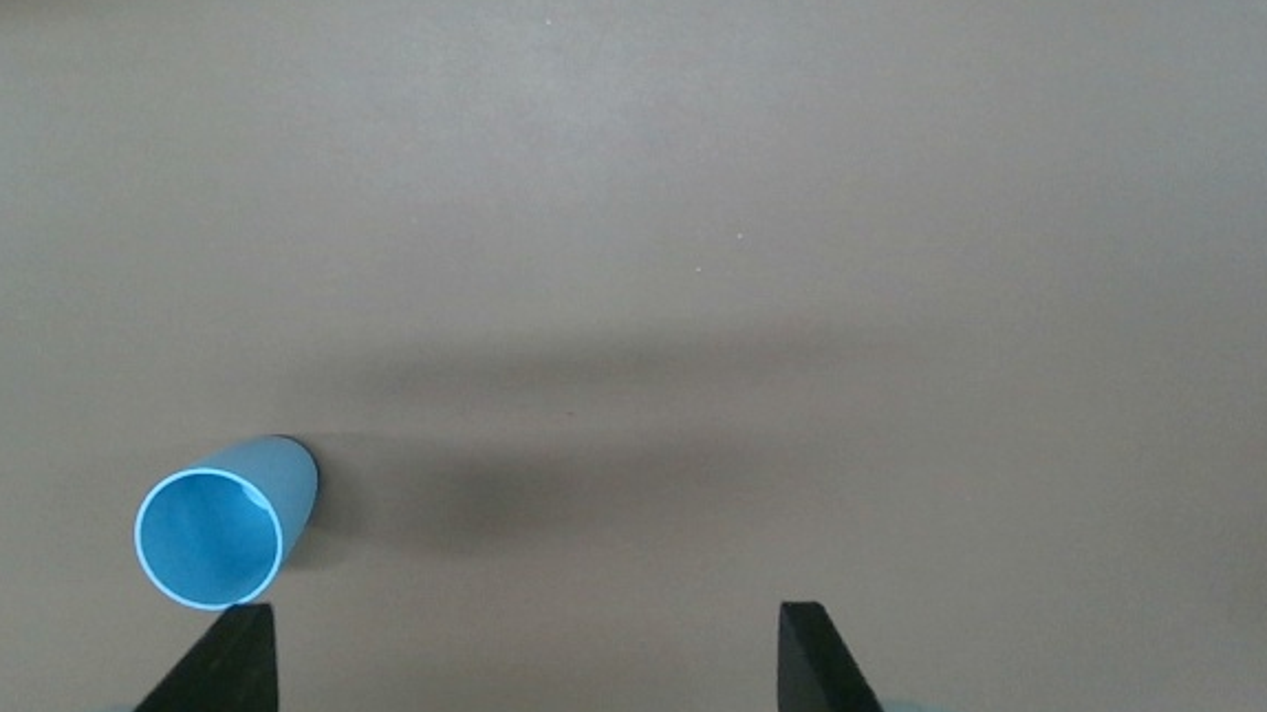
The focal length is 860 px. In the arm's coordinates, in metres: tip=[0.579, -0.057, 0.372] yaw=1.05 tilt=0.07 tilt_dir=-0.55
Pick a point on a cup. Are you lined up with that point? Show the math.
Cup: at (221, 521)
Where the gripper would land: (569, 302)
Offset right in the image ≈ -0.215 m
Offset up in the image ≈ -0.125 m
Image right, in the arm's axes = (cos(yaw), sin(yaw)) = (cos(1.05), sin(1.05)) = (0.498, 0.867)
Image up, in the arm's axes = (-sin(yaw), cos(yaw)) = (-0.867, 0.498)
Move = offset right · image right + offset up · image up = -0.215 · (0.498, 0.867) + (-0.125) · (-0.867, 0.498) = (0.001, -0.249) m
Goal = tip + move = (0.579, -0.057) + (0.001, -0.249) = (0.580, -0.306) m
Length of the move = √(0.001² + (-0.249)²) = 0.249 m
Lined up (within 0.02 m)? 0.249 ≥ 0.02, so no
